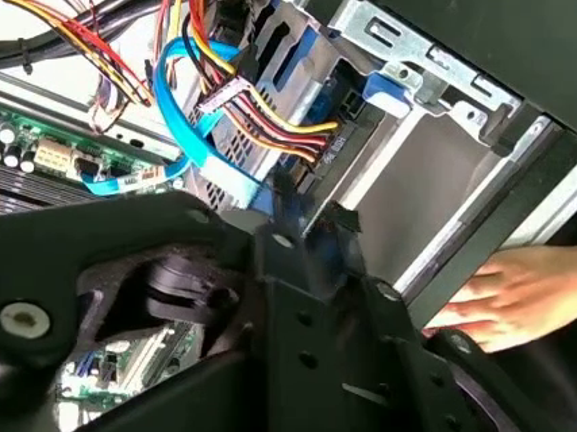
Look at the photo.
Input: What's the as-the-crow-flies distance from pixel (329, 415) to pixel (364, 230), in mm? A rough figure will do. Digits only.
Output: 242
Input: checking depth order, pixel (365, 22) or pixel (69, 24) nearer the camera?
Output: pixel (365, 22)
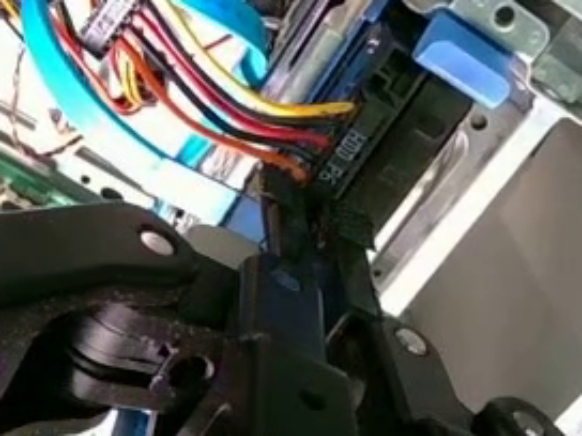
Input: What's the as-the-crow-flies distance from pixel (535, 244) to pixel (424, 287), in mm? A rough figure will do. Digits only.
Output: 72
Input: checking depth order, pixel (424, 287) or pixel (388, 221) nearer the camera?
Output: pixel (388, 221)
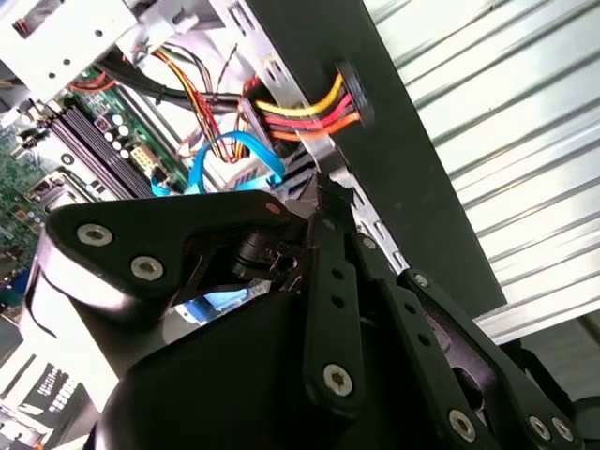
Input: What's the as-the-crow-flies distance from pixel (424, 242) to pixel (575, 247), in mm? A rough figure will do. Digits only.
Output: 312
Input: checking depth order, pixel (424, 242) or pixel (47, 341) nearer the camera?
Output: pixel (47, 341)
